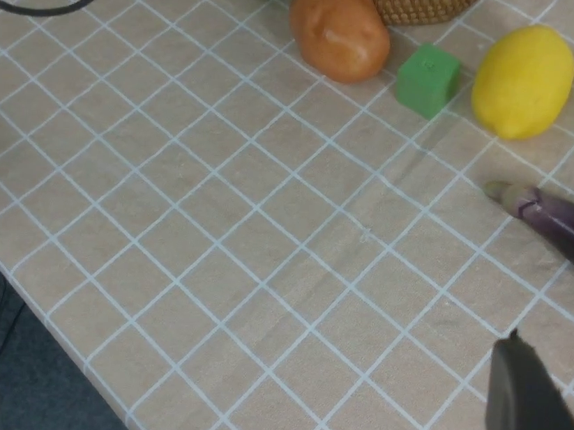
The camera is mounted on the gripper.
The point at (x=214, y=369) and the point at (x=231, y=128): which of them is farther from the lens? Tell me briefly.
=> The point at (x=231, y=128), it's more distant.
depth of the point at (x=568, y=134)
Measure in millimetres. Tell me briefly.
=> The camera is 469 mm from the point at (x=568, y=134).
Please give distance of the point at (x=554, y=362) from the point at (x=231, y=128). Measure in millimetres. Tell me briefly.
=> Best guess: 292 mm.
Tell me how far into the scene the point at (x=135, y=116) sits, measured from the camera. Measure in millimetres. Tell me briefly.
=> I'd estimate 526 mm.
